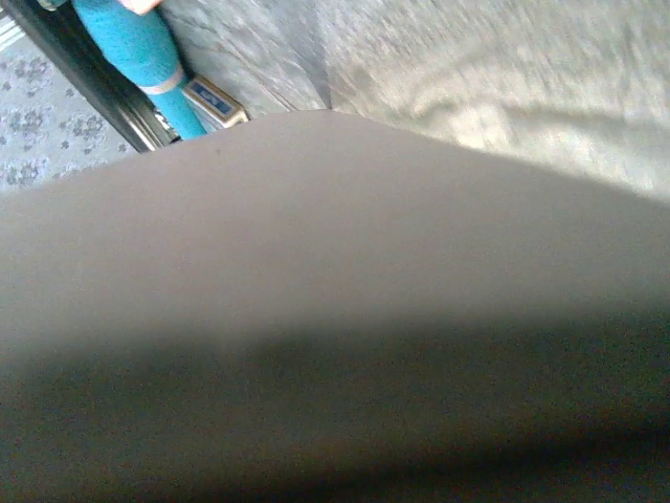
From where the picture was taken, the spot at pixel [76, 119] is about 682 mm away.
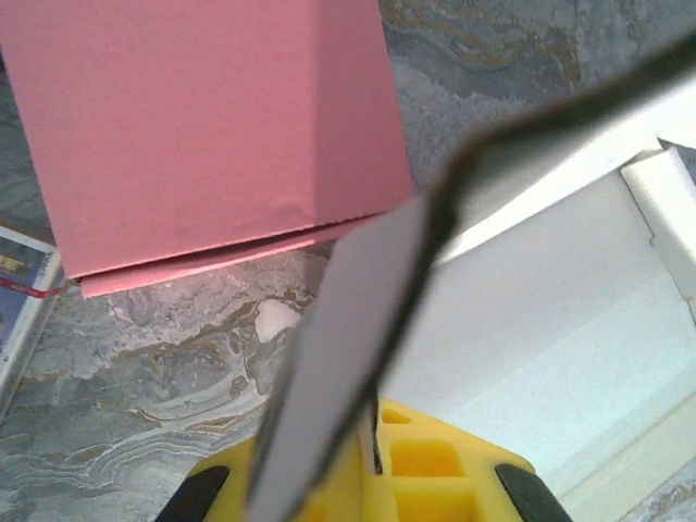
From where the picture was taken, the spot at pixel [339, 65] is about 163 mm away.
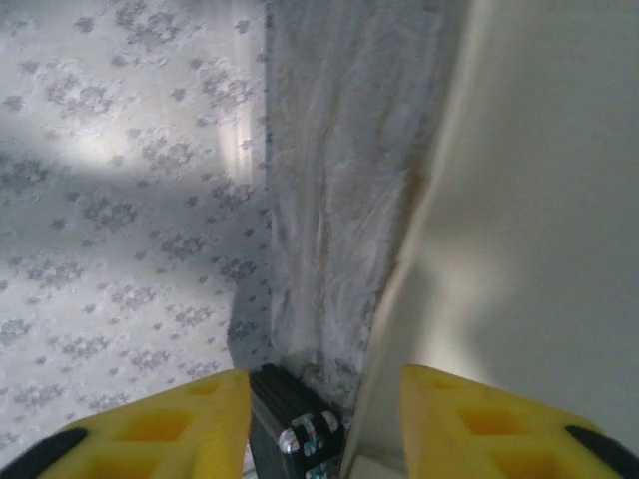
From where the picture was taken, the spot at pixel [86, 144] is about 353 mm away.
